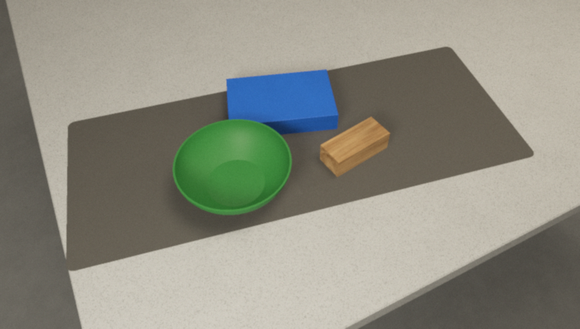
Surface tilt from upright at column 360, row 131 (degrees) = 90 degrees
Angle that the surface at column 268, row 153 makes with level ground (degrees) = 45 degrees
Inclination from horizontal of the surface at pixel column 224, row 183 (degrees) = 0 degrees
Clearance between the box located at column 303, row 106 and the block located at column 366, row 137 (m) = 0.033 meters
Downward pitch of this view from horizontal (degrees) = 51 degrees
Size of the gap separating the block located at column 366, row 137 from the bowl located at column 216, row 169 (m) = 0.053 meters
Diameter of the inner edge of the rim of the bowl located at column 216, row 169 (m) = 0.154 meters
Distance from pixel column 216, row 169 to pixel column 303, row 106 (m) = 0.165 meters
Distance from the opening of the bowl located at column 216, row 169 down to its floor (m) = 0.046 meters
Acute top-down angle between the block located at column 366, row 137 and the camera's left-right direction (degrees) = 35 degrees
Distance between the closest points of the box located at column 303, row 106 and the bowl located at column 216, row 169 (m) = 0.015 meters
